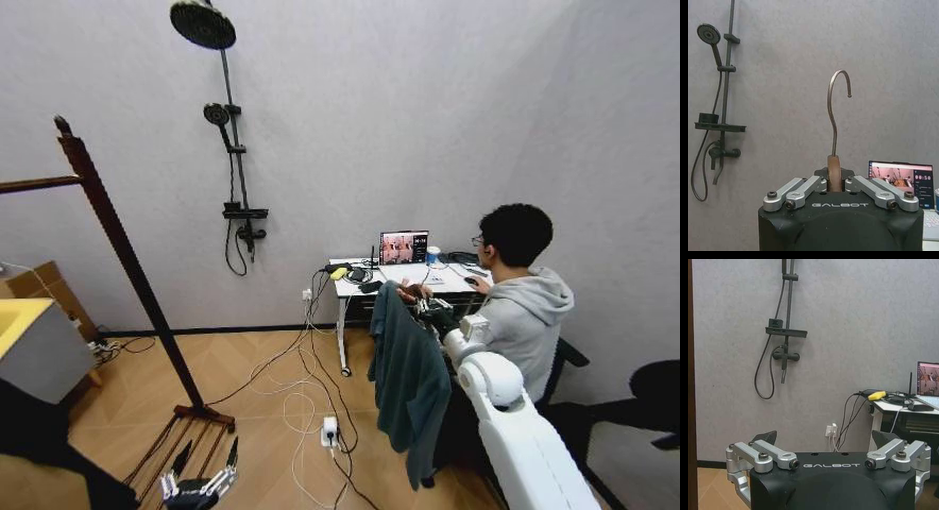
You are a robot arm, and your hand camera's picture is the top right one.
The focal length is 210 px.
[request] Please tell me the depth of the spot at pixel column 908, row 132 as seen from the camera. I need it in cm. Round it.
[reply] 123 cm
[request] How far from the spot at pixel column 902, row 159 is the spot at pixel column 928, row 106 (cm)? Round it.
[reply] 36 cm
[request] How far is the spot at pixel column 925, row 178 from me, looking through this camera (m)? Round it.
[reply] 1.06 m
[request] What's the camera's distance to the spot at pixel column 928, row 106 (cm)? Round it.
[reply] 121 cm
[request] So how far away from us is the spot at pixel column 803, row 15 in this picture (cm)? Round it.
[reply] 130 cm
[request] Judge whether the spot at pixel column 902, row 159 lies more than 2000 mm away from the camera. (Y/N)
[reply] N
